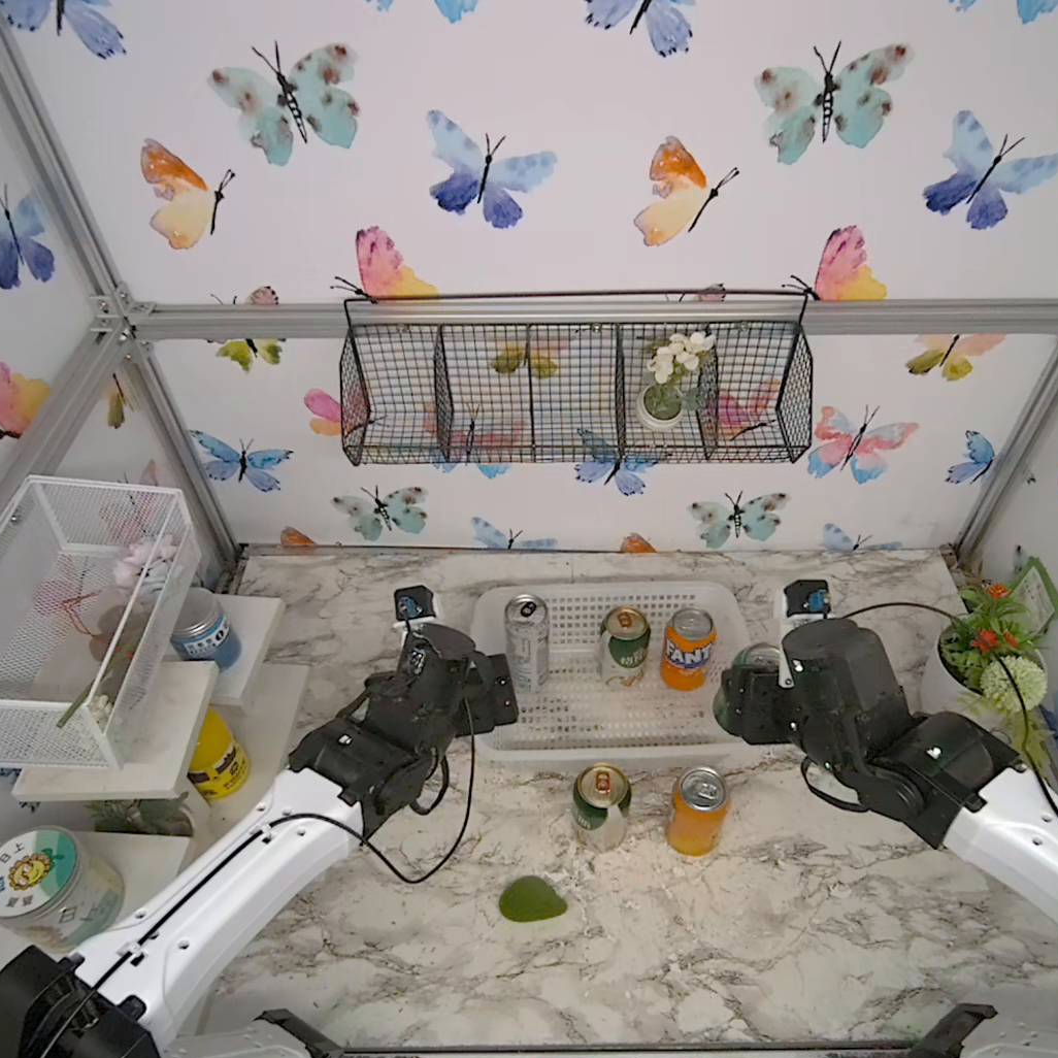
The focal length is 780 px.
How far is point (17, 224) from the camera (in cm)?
80.3
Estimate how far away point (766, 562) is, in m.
1.23
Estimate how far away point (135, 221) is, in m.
0.88
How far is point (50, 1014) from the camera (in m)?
0.44
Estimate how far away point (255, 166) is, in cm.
84.2
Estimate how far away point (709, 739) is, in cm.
100.9
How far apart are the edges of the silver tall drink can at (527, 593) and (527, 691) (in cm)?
14.1
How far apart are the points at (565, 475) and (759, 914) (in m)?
0.65
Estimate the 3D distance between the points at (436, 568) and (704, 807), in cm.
58.9
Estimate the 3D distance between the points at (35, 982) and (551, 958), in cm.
54.0
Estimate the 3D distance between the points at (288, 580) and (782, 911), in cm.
84.3
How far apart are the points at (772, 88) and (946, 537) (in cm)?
72.3
